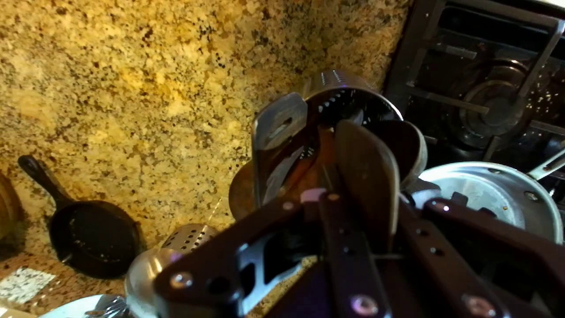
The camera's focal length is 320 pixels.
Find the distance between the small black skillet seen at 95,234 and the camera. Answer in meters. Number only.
0.573
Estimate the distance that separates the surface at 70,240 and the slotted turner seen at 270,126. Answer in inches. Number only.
21.4
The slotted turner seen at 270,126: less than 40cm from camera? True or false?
True
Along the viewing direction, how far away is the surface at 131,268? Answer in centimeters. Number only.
33.3
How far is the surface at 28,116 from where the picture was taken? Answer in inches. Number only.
20.5
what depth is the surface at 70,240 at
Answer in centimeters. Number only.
58.1
